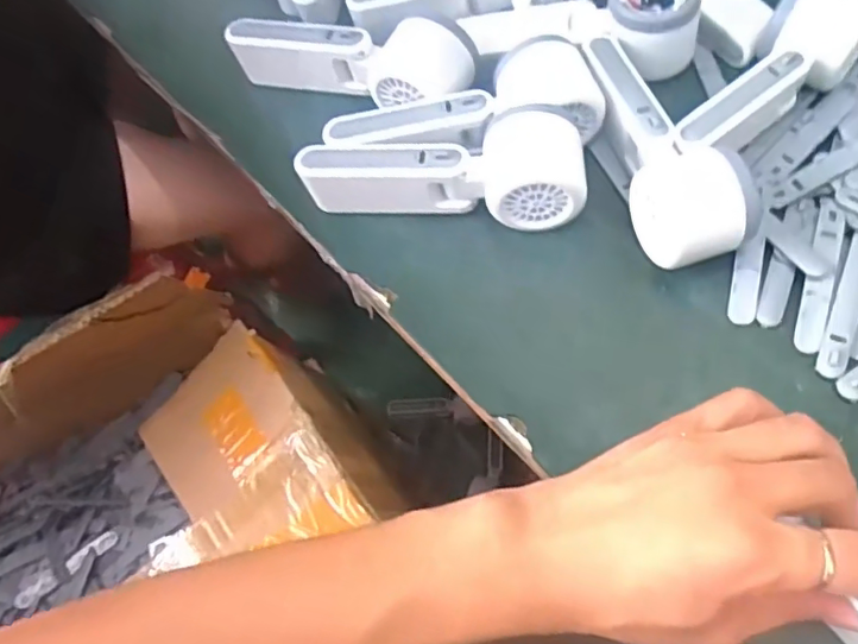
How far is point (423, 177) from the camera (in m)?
0.38
